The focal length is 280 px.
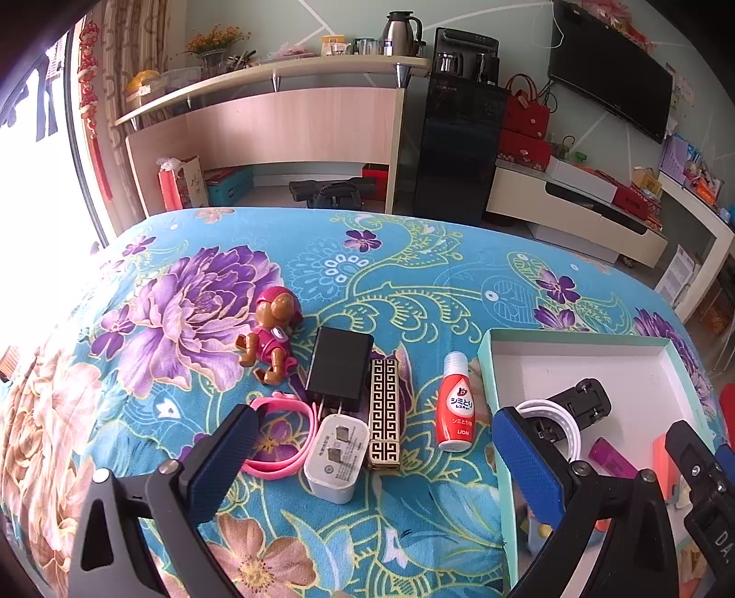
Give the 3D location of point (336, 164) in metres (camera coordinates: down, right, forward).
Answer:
(-0.885, -0.203, 1.380)

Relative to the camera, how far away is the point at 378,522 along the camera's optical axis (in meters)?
0.138

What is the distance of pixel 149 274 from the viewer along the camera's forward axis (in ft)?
0.909

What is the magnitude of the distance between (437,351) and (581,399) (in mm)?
125

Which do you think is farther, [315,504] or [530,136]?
[530,136]

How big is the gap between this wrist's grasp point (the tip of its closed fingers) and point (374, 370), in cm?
7.1

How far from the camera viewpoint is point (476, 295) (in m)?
0.273

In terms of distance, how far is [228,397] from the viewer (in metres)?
0.187

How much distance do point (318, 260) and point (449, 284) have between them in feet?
0.461

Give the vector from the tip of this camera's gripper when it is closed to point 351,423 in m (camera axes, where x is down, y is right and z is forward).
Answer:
(0.019, -0.011, 0.017)

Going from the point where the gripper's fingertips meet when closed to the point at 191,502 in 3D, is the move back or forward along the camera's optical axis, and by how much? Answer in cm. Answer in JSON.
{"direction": "back", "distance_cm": 7.6}

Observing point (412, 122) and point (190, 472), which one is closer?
point (190, 472)

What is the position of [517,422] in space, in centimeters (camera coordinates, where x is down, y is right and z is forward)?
(3.7, 5.5, 9.2)

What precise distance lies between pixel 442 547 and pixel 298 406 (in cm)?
13.1

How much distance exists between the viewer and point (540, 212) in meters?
1.104

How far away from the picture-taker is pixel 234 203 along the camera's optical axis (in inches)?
53.65

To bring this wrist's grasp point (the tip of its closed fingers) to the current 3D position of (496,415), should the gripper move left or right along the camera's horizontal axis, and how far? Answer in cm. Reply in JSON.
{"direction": "right", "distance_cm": 5.2}

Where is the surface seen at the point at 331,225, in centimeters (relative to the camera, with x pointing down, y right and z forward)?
(-12.6, -5.3, 34.3)

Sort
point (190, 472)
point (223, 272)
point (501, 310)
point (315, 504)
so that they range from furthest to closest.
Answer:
point (223, 272), point (501, 310), point (315, 504), point (190, 472)

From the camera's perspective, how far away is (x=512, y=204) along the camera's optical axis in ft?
3.661

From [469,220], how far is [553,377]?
1.144 meters

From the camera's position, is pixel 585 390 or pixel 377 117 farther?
pixel 377 117

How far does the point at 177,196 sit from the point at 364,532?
1.454m

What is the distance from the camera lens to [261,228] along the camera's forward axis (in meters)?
0.345

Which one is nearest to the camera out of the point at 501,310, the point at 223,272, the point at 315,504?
the point at 315,504

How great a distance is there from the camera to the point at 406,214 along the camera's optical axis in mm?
1288

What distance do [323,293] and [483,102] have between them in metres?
1.088
